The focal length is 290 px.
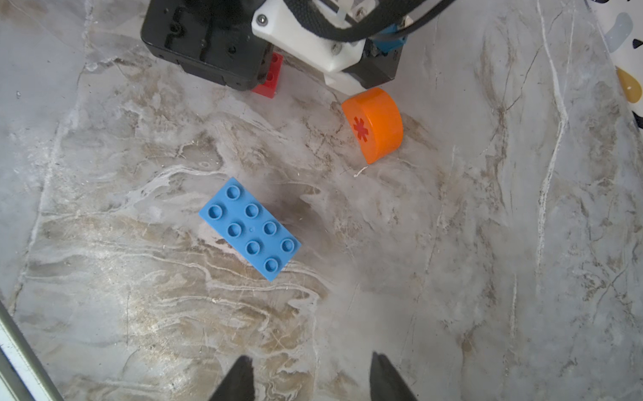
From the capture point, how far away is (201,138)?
25.4 centimetres

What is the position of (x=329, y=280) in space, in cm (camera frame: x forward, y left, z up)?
(27.9, -0.8, -7.3)

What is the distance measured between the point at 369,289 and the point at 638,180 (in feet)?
1.38

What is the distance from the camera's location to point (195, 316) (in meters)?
0.24

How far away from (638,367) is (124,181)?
648 mm

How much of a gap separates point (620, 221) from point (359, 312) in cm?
38.6

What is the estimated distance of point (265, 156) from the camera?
0.27 m

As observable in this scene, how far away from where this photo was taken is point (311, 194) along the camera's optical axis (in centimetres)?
27.9

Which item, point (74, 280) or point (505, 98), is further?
point (505, 98)

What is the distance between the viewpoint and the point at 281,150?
274 millimetres

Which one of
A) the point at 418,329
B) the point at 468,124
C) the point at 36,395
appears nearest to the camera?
the point at 36,395

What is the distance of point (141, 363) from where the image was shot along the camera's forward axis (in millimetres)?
231

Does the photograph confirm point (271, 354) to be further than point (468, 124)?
No

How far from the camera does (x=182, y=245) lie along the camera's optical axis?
0.805 feet

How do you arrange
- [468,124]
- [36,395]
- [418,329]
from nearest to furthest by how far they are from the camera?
[36,395] < [418,329] < [468,124]

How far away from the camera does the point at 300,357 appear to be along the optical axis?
10.54 inches

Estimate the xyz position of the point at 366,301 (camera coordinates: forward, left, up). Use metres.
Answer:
(0.289, -0.045, -0.095)

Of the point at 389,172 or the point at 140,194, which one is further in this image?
the point at 389,172

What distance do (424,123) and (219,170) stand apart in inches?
8.70

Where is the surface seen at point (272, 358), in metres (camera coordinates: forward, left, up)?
(0.260, 0.046, -0.137)

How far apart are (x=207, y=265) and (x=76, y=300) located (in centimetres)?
10.1

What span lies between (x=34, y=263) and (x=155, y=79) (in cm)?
16.7

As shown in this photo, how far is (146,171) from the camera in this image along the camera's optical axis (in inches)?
9.48
